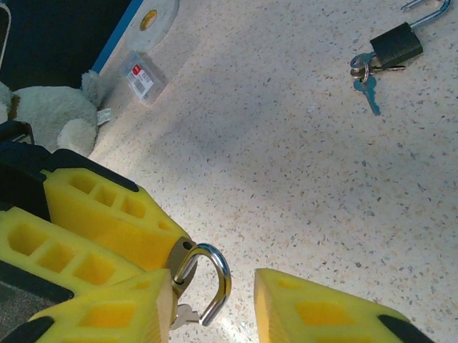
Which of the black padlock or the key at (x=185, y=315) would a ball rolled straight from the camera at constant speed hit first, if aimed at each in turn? the key
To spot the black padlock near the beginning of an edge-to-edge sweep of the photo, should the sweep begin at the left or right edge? right
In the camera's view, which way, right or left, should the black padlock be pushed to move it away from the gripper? right
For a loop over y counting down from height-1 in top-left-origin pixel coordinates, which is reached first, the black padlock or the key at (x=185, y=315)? the key
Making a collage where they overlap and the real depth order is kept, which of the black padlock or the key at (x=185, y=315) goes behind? the black padlock
